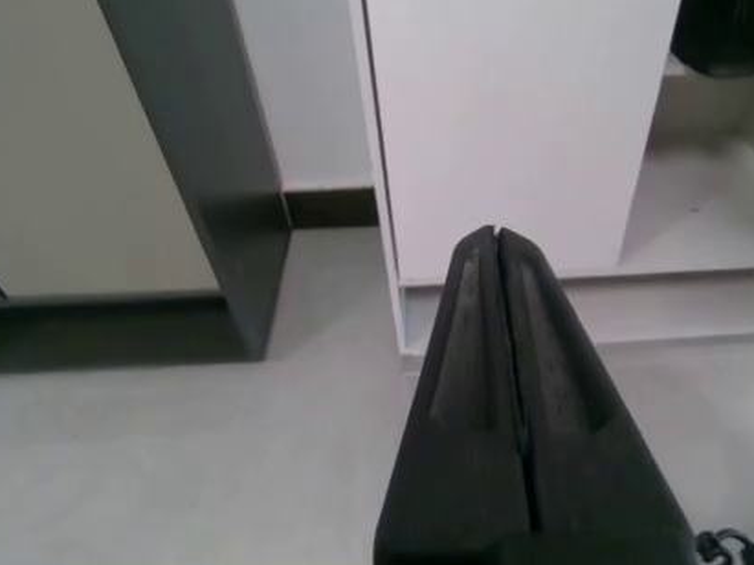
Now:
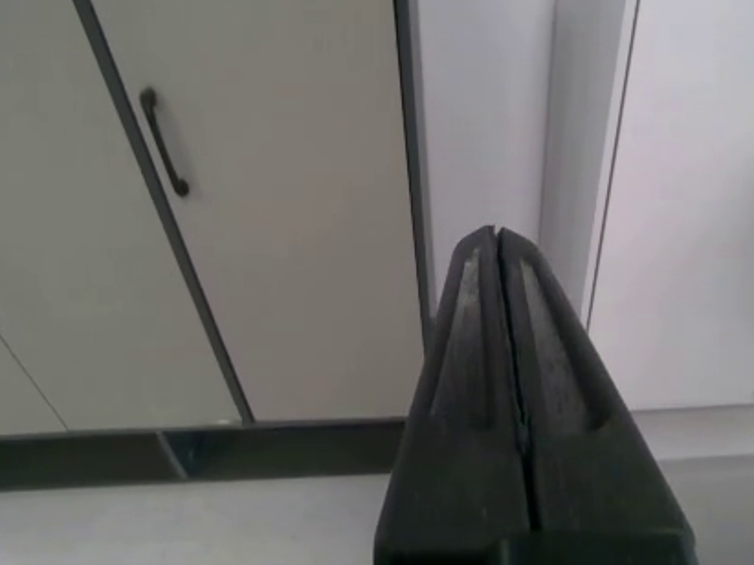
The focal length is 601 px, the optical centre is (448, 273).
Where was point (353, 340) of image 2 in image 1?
[85, 184]
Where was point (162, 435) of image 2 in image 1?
out of view
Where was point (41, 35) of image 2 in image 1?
out of view
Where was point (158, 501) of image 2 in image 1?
out of view
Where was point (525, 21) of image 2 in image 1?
out of view
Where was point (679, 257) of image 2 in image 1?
[481, 60]
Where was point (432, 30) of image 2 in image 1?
out of view
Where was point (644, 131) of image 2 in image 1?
out of view
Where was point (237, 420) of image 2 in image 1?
out of view
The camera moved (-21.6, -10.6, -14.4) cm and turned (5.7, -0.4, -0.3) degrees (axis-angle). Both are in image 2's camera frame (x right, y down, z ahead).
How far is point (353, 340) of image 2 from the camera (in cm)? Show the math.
In image 1: (85, 184)
Lens distortion: small
Corrected for the turn = (85, 184) rotated by (-5.7, 0.4, 0.3) degrees = (95, 243)
Parallax in x = 95 - 353 = -258 px
Pixels from centre = 95 - 448 = -353 px
Depth = (focal length * move right - pixels from centre * move ahead) / parallax = (601 * (-21.6) - (-353) * (-14.4)) / (-258) = (-12981.6 - 5083.2) / (-258) = -18064.8 / (-258) = 70.0 cm
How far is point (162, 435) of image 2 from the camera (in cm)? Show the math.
In image 1: out of view, so can't triangulate
Depth ~ 78.1 cm
